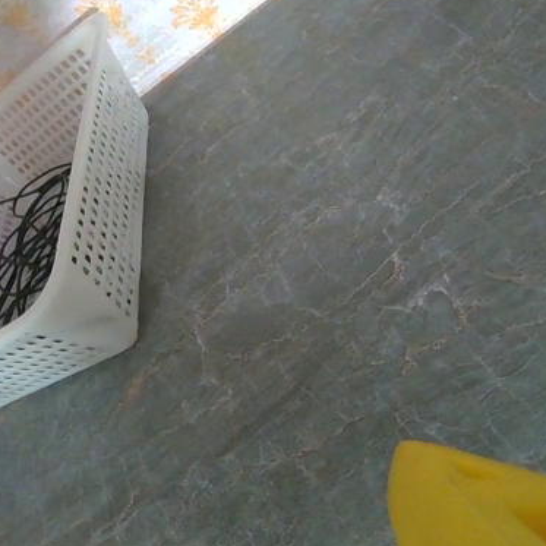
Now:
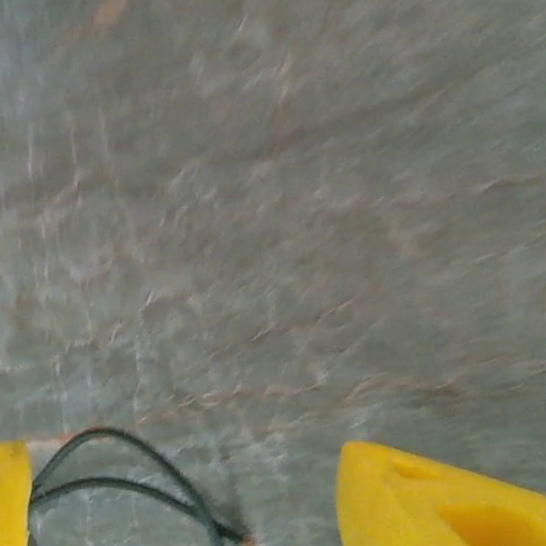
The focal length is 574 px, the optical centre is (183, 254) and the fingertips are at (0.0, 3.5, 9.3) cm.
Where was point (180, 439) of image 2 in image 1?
out of view
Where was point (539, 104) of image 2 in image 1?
[353, 375]
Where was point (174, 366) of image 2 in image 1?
out of view
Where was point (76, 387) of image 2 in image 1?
out of view
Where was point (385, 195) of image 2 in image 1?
[294, 452]
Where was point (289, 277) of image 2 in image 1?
[258, 519]
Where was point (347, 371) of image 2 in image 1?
out of view
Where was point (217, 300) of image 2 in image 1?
out of view
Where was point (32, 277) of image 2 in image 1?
out of view
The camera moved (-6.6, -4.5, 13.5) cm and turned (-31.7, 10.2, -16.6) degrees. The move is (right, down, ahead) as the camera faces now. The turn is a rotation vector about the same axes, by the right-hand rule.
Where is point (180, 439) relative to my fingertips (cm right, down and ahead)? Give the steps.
Match in image 1: out of view, so can't triangulate
Depth by eye ~ 18.6 cm
Right of the camera = (x - centre x) * depth / focal length = (180 - 183) * 18.6 / 574 = -0.1 cm
Down from the camera = (y - centre y) * depth / focal length = (439 - 254) * 18.6 / 574 = 6.0 cm
From the fingertips = (right, down, depth) - fingertips = (-0.1, 6.0, 18.6) - (0.0, 3.5, 9.3) = (-0.1, 2.5, 9.3) cm
Would the fingertips close on that exact spot? no
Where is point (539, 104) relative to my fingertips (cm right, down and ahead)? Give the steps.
Match in image 1: (353, 375)
Lens distortion: small
With the camera's turn undone = (353, 375) rotated by (31.7, -10.2, 16.6) degrees = (254, 82)
Shift in x = 254 - 539 = -285 px
Pixels from centre = 254 - 183 = 71 px
Depth = (focal length * move right - pixels from centre * move ahead) / shift = (574 * (-6.6) - 71 * 13.5) / (-285) = (-3788.4 - 958.5) / (-285) = -4746.9 / (-285) = 16.7 cm
Right of the camera = (x - centre x) * depth / focal length = (539 - 183) * 16.7 / 574 = 10.4 cm
Down from the camera = (y - centre y) * depth / focal length = (104 - 254) * 16.7 / 574 = -4.4 cm
From the fingertips = (right, down, depth) - fingertips = (10.4, -4.4, 16.7) - (0.0, 3.5, 9.3) = (10.4, -7.9, 7.4) cm
Would the fingertips close on that exact spot? no
